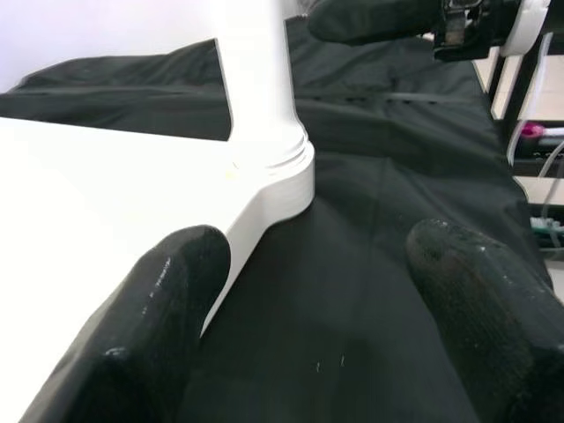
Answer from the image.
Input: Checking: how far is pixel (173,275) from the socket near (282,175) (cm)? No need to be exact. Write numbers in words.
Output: Seventeen centimetres.
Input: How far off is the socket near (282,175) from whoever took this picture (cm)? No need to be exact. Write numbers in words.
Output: Twenty-three centimetres.
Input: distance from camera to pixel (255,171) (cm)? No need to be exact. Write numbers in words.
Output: Twenty-four centimetres.
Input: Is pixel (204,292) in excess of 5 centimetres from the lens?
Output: Yes.
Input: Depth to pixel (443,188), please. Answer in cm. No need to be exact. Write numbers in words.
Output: Twenty-six centimetres.
